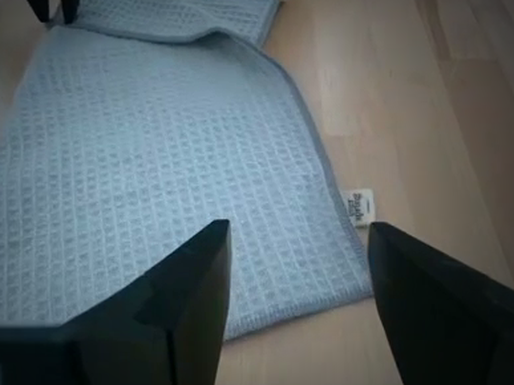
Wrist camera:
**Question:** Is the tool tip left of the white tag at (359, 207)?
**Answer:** yes

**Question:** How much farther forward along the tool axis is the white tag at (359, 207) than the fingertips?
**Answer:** About 13.9 cm.

